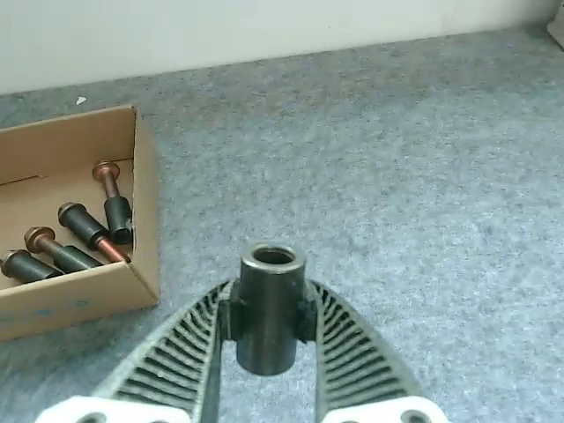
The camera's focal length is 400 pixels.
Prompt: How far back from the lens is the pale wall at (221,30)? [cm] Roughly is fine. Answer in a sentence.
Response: The distance between the lens and the pale wall at (221,30) is 40 centimetres.

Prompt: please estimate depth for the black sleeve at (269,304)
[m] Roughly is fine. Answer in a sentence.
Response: The black sleeve at (269,304) has a depth from the camera of 0.11 metres.

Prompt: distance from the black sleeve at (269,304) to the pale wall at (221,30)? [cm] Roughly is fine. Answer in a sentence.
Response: The distance separating the black sleeve at (269,304) and the pale wall at (221,30) is roughly 36 centimetres.

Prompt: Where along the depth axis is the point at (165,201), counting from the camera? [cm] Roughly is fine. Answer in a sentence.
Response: Measured from the camera, the point at (165,201) is 32 centimetres away.

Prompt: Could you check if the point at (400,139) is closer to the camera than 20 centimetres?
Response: no

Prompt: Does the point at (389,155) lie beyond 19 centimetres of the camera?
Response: yes

